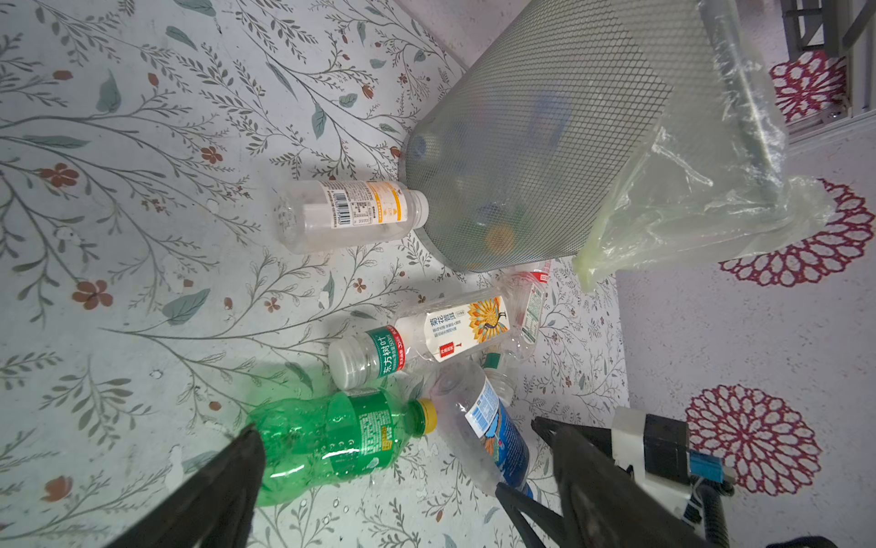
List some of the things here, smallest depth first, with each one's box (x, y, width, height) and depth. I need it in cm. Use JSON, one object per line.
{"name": "clear plastic bag", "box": [574, 0, 261, 291], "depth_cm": 17.8}
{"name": "mesh trash bin", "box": [400, 0, 392, 272], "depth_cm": 18.3}
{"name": "green plastic bottle", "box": [249, 389, 188, 117], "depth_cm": 22.0}
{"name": "clear plastic bottle", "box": [277, 180, 152, 73], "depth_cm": 24.2}
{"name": "clear plastic bottle", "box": [328, 288, 191, 102], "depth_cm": 29.2}
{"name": "clear plastic bottle", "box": [430, 360, 100, 135], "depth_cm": 29.2}
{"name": "clear plastic bottle", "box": [482, 346, 39, 60], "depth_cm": 37.0}
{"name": "clear plastic bottle", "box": [498, 260, 53, 100], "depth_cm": 40.8}

